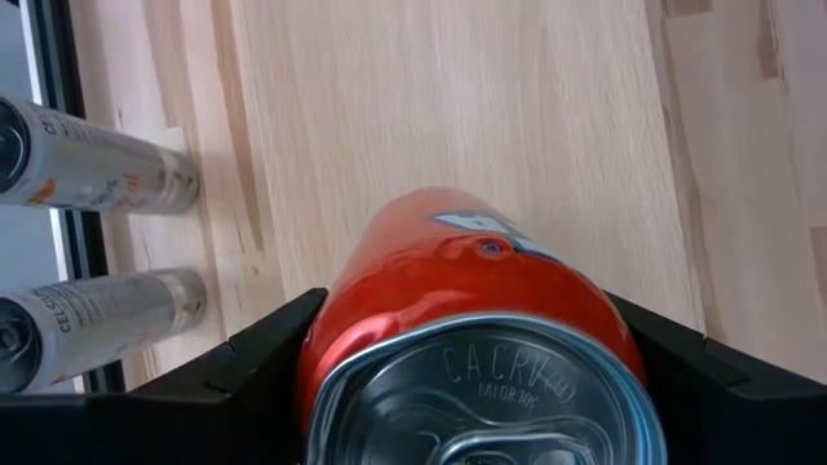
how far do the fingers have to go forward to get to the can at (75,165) approx. 133 millimetres
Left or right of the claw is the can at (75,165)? left
